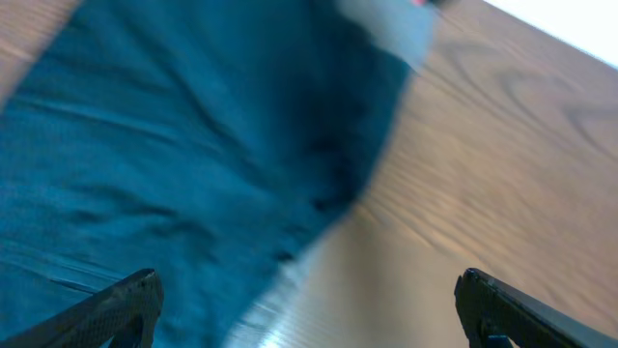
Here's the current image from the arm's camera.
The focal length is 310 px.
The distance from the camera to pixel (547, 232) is 406 millimetres.
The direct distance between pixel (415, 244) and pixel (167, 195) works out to 284 millimetres.
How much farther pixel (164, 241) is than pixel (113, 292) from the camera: 207 millimetres.
